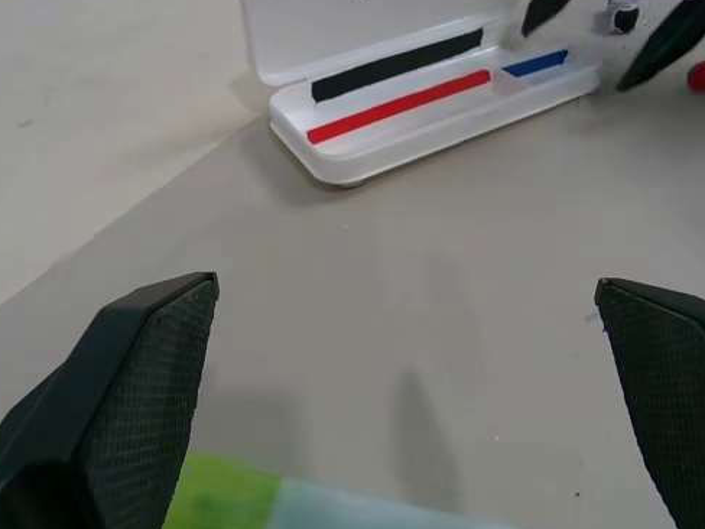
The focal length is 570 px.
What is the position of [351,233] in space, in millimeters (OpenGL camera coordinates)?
(0, 14, -262)

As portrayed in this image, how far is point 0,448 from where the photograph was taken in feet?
0.197

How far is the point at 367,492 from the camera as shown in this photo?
0.179 m

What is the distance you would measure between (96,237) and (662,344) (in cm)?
26.3

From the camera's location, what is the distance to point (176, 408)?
0.083 meters

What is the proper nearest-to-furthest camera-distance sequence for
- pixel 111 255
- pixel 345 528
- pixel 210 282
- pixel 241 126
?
1. pixel 210 282
2. pixel 345 528
3. pixel 111 255
4. pixel 241 126

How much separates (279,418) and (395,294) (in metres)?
0.069

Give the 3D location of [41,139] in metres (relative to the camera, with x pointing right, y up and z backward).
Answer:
(-0.189, 0.076, -0.349)

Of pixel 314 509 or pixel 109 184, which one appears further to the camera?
pixel 109 184

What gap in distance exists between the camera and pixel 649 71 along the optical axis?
30.8 centimetres

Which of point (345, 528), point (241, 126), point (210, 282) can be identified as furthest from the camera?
point (241, 126)

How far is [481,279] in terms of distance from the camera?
233mm

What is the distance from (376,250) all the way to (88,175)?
0.175m

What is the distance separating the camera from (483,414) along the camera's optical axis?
0.193 metres

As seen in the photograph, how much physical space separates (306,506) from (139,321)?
117mm

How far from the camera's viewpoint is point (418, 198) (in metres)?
0.274

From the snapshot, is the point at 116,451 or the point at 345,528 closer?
the point at 116,451

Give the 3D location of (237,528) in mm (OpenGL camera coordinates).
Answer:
(-33, -77, -166)

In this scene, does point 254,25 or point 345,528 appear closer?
point 345,528

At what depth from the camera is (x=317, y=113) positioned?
33.5 cm

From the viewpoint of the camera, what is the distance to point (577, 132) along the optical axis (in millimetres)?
300

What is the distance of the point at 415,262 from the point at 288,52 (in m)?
0.144

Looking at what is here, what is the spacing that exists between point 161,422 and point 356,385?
0.438ft
